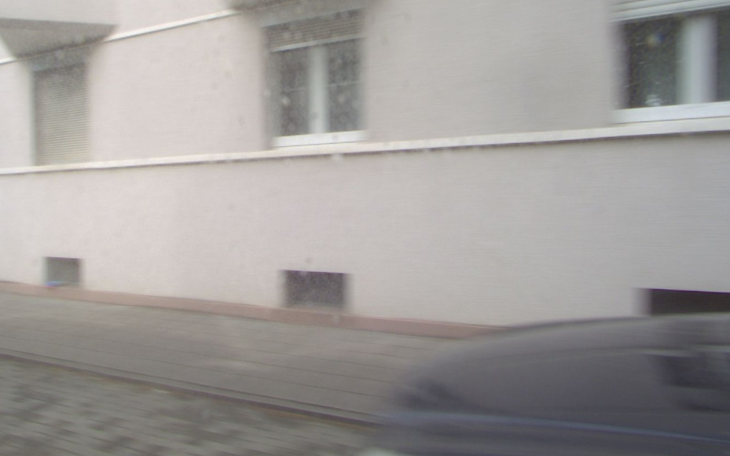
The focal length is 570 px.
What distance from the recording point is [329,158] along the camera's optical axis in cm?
601

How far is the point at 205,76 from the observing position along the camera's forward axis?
256 inches

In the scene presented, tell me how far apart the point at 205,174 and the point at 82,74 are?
2.66 m

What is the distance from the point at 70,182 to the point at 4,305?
5.94 feet

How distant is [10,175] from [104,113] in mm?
2149

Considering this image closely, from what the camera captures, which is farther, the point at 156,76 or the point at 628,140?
the point at 156,76

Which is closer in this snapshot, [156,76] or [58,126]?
[156,76]

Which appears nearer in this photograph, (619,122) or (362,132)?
(619,122)

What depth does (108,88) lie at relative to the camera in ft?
23.4

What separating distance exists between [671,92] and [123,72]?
20.0ft

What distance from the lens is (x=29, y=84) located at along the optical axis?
25.3ft

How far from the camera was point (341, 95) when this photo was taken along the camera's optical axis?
6530 mm

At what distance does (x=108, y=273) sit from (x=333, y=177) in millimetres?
3503

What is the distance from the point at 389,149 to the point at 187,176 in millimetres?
2590

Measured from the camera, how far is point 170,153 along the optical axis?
6773mm

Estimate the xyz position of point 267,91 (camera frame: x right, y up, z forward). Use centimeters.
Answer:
(-110, 148, 628)

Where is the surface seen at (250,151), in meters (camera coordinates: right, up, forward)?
(-1.31, 0.84, 6.34)

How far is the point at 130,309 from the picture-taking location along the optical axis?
6915mm

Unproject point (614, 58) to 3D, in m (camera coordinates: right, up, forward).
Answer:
(2.05, 1.36, 5.01)

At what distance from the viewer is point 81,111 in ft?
24.6

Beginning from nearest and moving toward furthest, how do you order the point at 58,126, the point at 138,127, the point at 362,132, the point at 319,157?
the point at 319,157 < the point at 362,132 < the point at 138,127 < the point at 58,126

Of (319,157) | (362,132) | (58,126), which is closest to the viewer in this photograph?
(319,157)

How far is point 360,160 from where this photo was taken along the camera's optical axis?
19.2ft
